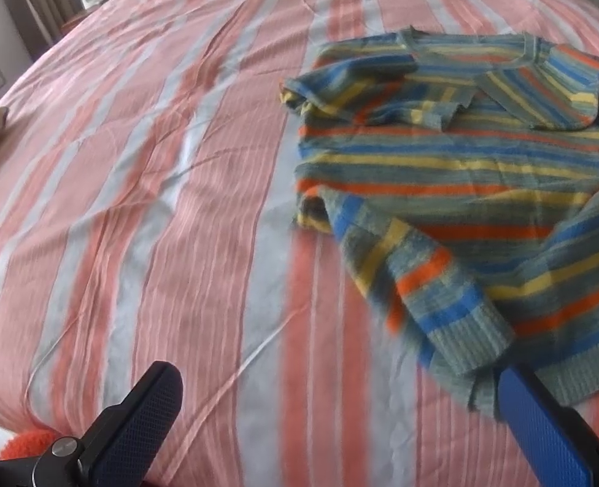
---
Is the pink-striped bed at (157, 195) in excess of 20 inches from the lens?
No
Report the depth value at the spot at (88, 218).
12.7 inches
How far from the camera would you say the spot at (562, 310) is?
7.1 inches
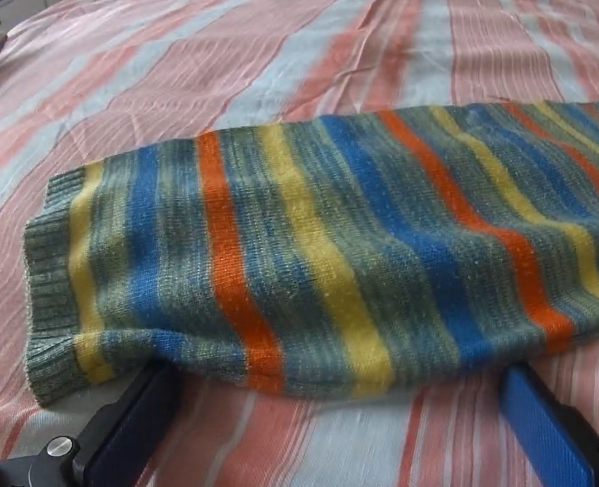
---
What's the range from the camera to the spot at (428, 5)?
12.2 inches
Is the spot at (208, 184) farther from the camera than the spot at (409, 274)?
Yes
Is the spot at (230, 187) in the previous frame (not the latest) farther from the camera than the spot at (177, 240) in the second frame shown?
Yes
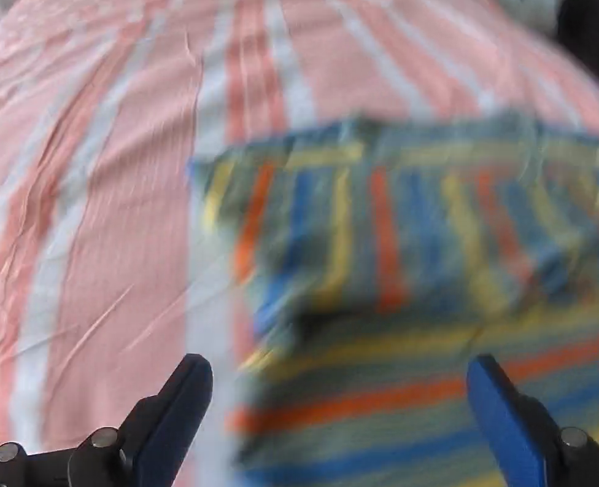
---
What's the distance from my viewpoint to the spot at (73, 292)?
8.1 inches
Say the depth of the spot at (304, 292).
7.7 inches
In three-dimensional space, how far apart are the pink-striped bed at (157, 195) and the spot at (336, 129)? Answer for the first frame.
6.6 inches
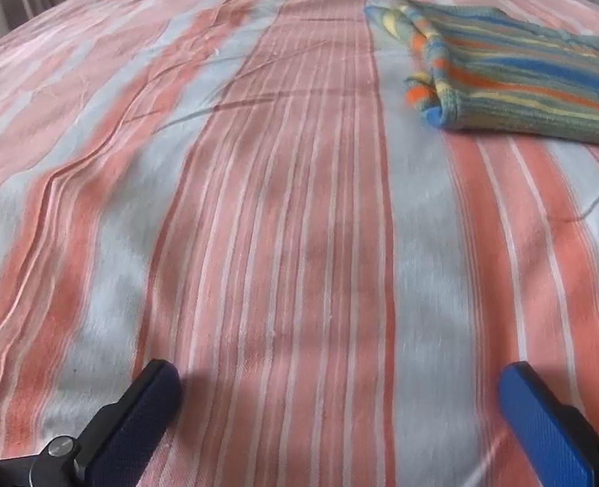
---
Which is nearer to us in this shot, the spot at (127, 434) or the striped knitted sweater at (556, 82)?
The spot at (127, 434)
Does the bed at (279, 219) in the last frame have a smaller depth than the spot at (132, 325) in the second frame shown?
No
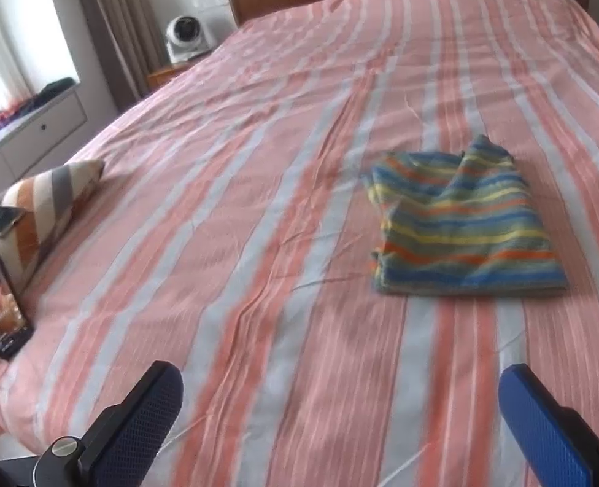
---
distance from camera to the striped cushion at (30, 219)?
21.2 inches
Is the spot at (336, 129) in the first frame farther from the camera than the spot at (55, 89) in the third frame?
No
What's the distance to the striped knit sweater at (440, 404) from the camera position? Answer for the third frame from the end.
6.2 inches
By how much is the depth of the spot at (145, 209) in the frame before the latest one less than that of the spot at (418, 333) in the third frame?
1.6 inches
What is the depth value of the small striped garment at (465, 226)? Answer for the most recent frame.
14.8 inches
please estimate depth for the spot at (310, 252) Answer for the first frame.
10.0 inches
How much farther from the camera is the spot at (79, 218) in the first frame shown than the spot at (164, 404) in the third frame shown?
9.6 inches
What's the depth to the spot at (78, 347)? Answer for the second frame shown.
3.6 inches
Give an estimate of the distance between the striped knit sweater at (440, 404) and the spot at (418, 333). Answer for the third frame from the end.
1.6 inches
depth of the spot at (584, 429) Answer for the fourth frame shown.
2.3 inches
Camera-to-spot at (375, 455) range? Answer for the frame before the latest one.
3.4 inches
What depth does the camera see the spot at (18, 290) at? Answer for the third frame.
8.0 inches
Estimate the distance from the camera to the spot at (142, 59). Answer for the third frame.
16.3 inches
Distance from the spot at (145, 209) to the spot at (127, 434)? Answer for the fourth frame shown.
3.6 inches
